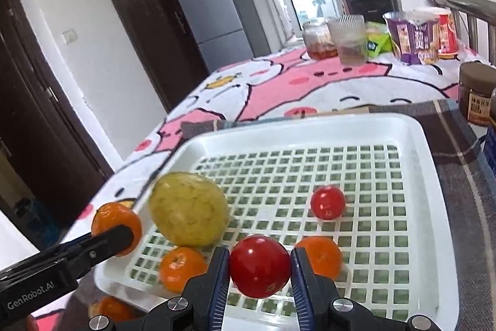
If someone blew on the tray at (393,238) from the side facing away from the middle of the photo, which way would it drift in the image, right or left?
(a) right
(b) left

b

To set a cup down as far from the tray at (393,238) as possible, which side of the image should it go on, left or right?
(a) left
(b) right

a

